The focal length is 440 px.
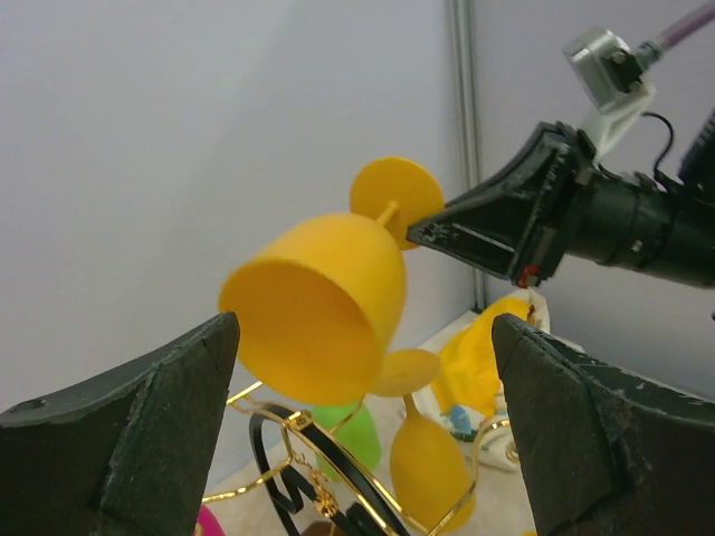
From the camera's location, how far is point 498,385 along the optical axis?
678mm

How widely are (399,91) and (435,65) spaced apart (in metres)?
0.100

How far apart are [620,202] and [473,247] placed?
97 mm

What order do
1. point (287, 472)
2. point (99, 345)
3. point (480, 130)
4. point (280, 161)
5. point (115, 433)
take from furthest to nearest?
point (480, 130)
point (280, 161)
point (99, 345)
point (287, 472)
point (115, 433)

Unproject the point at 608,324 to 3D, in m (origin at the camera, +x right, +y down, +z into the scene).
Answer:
(0.443, 0.101, 0.783)

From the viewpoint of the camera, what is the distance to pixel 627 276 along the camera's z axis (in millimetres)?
727

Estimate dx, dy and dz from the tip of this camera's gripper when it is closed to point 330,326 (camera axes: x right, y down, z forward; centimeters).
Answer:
(-1.7, 0.8, 5.8)

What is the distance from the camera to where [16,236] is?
1.512 feet

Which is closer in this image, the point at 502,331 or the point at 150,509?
the point at 150,509

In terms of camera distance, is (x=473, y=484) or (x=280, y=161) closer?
(x=473, y=484)

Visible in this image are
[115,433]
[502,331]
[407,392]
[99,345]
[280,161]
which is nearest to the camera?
[115,433]

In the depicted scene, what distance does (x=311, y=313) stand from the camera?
206 mm

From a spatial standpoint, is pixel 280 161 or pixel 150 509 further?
pixel 280 161

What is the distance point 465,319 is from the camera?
938 millimetres

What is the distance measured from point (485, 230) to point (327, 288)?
154 mm

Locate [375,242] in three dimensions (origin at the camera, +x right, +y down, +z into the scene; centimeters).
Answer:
(0.7, -1.3, 22.6)

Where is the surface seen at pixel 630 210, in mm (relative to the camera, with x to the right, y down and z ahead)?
(169, -37, 273)

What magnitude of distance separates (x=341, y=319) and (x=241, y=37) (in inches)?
19.77

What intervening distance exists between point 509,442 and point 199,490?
0.577 metres

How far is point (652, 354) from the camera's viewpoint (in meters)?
0.740

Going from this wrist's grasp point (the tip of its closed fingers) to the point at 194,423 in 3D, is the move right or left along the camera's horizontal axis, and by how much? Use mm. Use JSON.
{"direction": "left", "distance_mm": 45}

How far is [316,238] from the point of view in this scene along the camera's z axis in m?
0.207

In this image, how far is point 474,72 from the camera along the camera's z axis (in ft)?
2.645

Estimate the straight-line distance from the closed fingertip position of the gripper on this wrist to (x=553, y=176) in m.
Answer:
0.180

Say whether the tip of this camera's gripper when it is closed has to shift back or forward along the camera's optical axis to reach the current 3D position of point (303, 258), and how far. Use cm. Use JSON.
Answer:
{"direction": "forward", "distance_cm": 3.6}

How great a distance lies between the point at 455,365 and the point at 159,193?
1.672 feet

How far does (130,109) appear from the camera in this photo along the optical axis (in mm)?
499
